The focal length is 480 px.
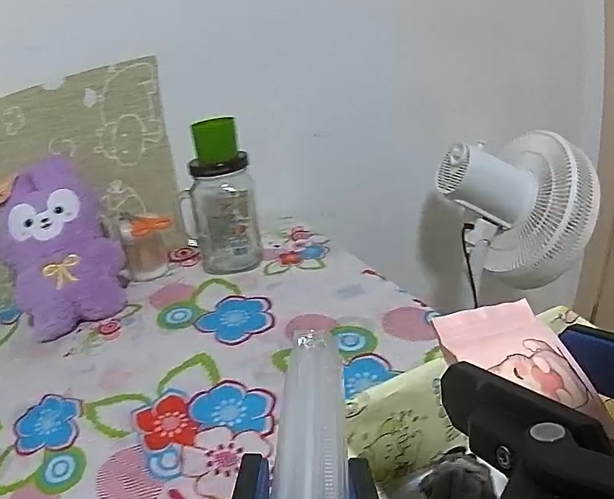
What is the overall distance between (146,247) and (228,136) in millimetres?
174

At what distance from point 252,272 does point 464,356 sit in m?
0.472

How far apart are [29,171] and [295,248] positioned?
1.210 feet

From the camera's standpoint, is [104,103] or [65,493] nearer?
[65,493]

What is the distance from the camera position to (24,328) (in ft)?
1.714

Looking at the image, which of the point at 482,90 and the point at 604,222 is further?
the point at 604,222

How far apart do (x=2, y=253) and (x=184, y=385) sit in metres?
0.301

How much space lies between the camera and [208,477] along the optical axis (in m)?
0.303

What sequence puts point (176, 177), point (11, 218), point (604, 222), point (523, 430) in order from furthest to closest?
point (604, 222)
point (176, 177)
point (11, 218)
point (523, 430)

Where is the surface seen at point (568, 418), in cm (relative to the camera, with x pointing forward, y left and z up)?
(8.0, -5.2, -3.1)

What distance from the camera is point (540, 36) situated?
0.888 metres

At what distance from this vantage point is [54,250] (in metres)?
0.487

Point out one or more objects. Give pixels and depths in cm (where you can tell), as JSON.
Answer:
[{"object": "purple plush toy", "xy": [59, 246], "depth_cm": 49.0}, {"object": "flowered tablecloth", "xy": [109, 377], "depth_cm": 41.8}, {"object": "glass jar", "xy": [222, 218]}]

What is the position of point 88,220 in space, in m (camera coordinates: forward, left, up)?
(0.523, 0.256, 0.043)

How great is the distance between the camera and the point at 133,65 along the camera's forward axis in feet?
1.888

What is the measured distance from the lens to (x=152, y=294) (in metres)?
0.560

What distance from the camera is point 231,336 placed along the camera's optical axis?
0.461m

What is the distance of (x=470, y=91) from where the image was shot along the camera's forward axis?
85.2cm
